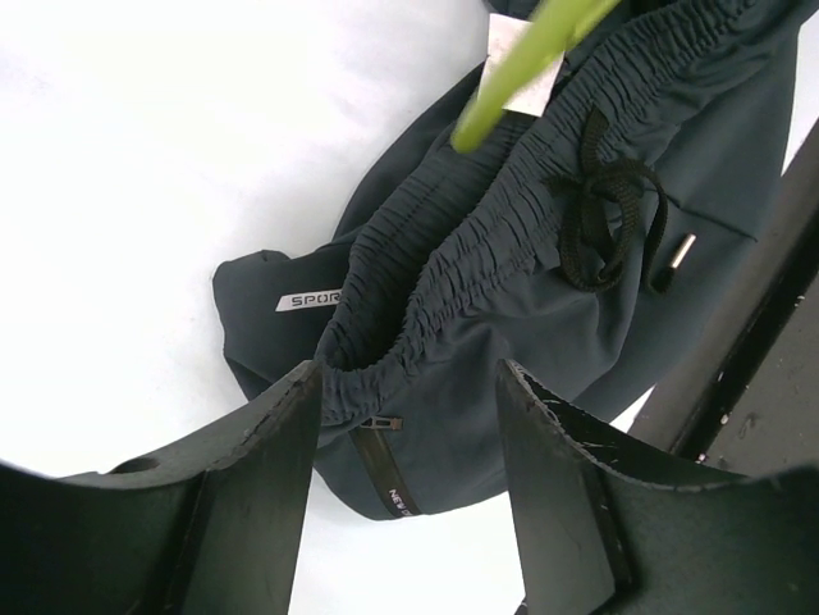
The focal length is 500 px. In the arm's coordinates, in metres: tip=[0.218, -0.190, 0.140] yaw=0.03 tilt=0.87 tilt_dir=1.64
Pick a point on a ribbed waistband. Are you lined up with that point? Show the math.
Ribbed waistband: at (488, 195)
Spot straight below the gripper: (413, 358)
Error right in the picture ≈ 0.030 m
Error up in the picture ≈ 0.063 m
Picture right, in the arm's axes = (cos(yaw), sin(yaw)) = (cos(0.03), sin(0.03)) = (1.000, 0.030)
Picture up, in the arm's axes = (-sin(yaw), cos(yaw)) = (-0.030, 1.000)
Move = error right × picture right + error up × picture up = 0.030 × (1.000, 0.030) + 0.063 × (-0.030, 1.000) = (0.028, 0.064) m
Goal = tip + move = (0.218, -0.190) + (0.028, 0.064) = (0.246, -0.126) m
Length of the move = √(0.028² + 0.064²) = 0.070 m
Lined up (within 0.02 m)? 0.070 ≥ 0.02, so no
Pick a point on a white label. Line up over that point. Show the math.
White label: at (530, 101)
Spot straight below the gripper: (413, 358)
Error right in the picture ≈ 0.050 m
Error up in the picture ≈ 0.107 m
Picture right, in the arm's axes = (cos(yaw), sin(yaw)) = (cos(0.03), sin(0.03)) = (1.000, 0.030)
Picture up, in the arm's axes = (-sin(yaw), cos(yaw)) = (-0.030, 1.000)
Move = error right × picture right + error up × picture up = 0.050 × (1.000, 0.030) + 0.107 × (-0.030, 1.000) = (0.047, 0.108) m
Goal = tip + move = (0.218, -0.190) + (0.047, 0.108) = (0.265, -0.082) m
Length of the move = √(0.047² + 0.108²) = 0.118 m
Lined up to begin with (within 0.02 m)? 0.118 ≥ 0.02, so no
